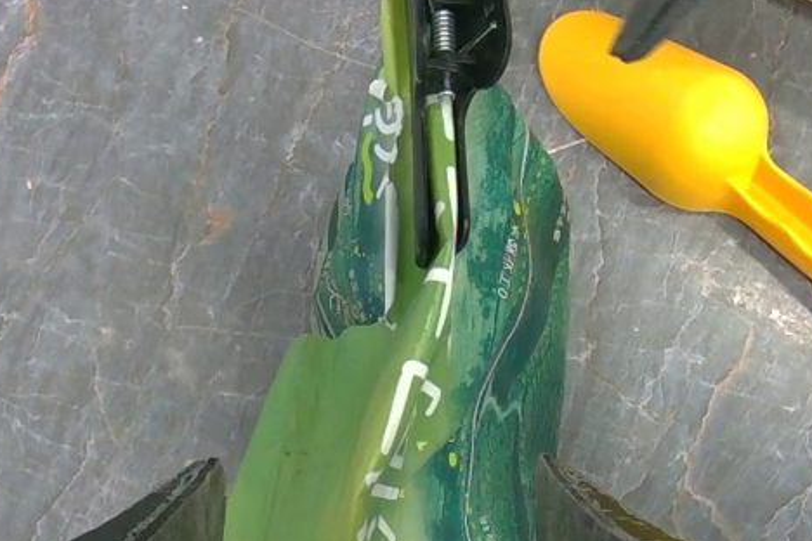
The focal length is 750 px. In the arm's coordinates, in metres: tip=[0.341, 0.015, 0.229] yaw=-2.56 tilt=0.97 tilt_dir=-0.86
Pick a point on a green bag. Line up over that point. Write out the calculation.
Green bag: at (379, 534)
Spot straight below the gripper: (416, 469)
Offset right in the picture ≈ -0.008 m
Offset up in the picture ≈ -0.016 m
Picture right, in the arm's axes = (cos(yaw), sin(yaw)) = (cos(-2.56), sin(-2.56)) = (-0.836, -0.549)
Picture up, in the arm's axes = (-sin(yaw), cos(yaw)) = (0.549, -0.836)
Move = offset right × picture right + offset up × picture up = -0.008 × (-0.836, -0.549) + (-0.016) × (0.549, -0.836) = (-0.002, 0.018) m
Goal = tip + move = (0.341, 0.015) + (-0.002, 0.018) = (0.339, 0.033) m
Length of the move = √((-0.002)² + 0.018²) = 0.018 m
Already lined up (within 0.02 m)? 0.018 < 0.02, so yes
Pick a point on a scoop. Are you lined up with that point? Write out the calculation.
Scoop: at (670, 113)
Spot straight below the gripper: (416, 469)
Offset right in the picture ≈ 0.092 m
Offset up in the picture ≈ 0.149 m
Picture right, in the arm's axes = (cos(yaw), sin(yaw)) = (cos(-2.56), sin(-2.56)) = (-0.836, -0.549)
Picture up, in the arm's axes = (-sin(yaw), cos(yaw)) = (0.549, -0.836)
Move = offset right × picture right + offset up × picture up = 0.092 × (-0.836, -0.549) + 0.149 × (0.549, -0.836) = (0.005, -0.175) m
Goal = tip + move = (0.341, 0.015) + (0.005, -0.175) = (0.346, -0.160) m
Length of the move = √(0.005² + (-0.175)²) = 0.175 m
Lined up (within 0.02 m)? 0.175 ≥ 0.02, so no
